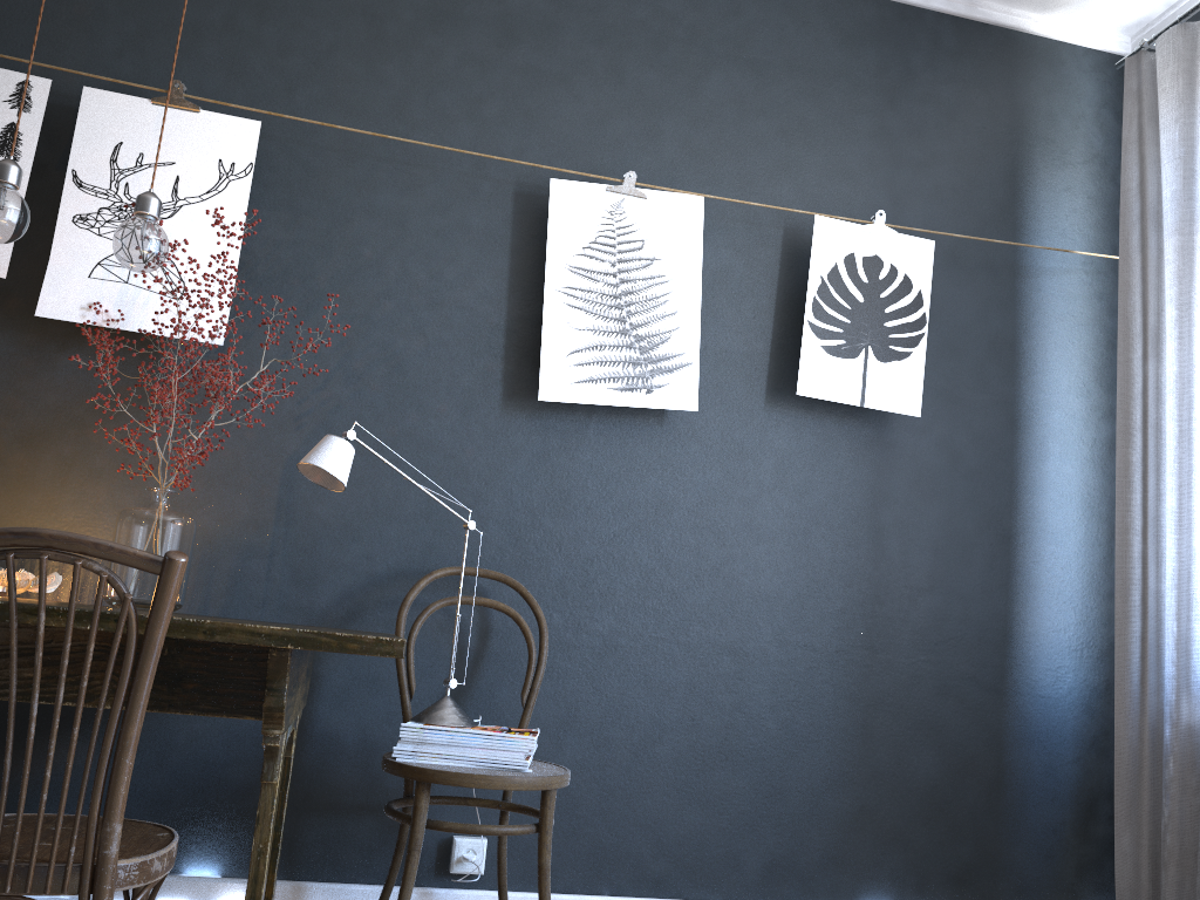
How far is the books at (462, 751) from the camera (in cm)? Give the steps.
Endpoints: (393, 750), (532, 752)
Actual span ≈ 32.8 cm
Apparent span = √((532 − 393)² + (752 − 750)²) = 139 px
Focal length ≈ 1040 px
Distance = focal length × actual span / apparent span = 1040 × 32.8 / 139 = 245.4 cm
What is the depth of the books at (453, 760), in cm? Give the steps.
Endpoints: (393, 759), (532, 762)
Actual span ≈ 32.5 cm
Apparent span = √((532 − 393)² + (762 − 759)²) = 139 px
Distance = focal length × actual span / apparent span = 1040 × 32.5 / 139 = 243.2 cm
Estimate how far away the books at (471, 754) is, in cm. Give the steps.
Endpoints: (393, 751), (533, 751)
Actual span ≈ 33.0 cm
Apparent span = 533 − 393 = 140 px
Distance = focal length × actual span / apparent span = 1040 × 33.0 / 140 = 245.1 cm
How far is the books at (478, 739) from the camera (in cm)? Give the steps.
Endpoints: (400, 732), (538, 735)
Actual span ≈ 32.5 cm
Apparent span = √((538 − 400)² + (735 − 732)²) = 138 px
Distance = focal length × actual span / apparent span = 1040 × 32.5 / 138 = 244.9 cm
